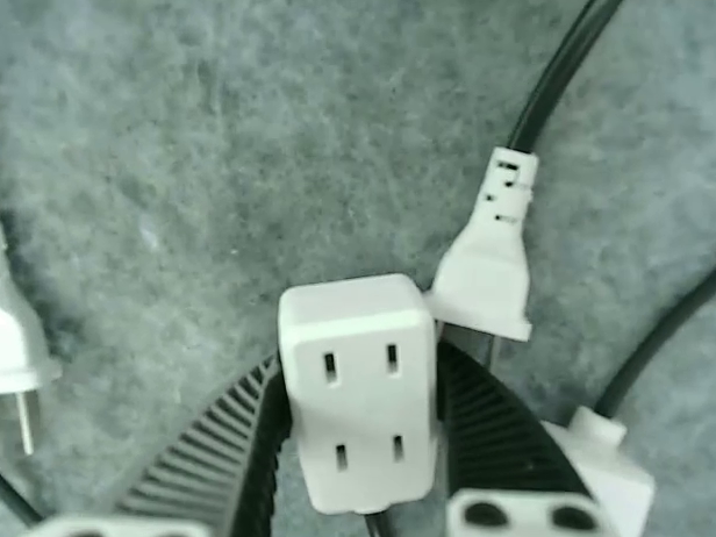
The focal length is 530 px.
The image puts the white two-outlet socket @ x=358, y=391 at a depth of 10.3 centimeters.
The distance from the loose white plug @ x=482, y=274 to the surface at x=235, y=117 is 6.6 centimeters.
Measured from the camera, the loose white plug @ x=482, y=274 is 11.5 centimeters away.
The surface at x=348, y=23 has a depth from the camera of 11.4 centimeters.
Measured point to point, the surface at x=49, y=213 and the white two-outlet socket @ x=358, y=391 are 8.7 centimeters apart.
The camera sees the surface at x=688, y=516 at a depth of 15.8 centimeters.
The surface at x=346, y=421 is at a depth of 10.5 centimeters.
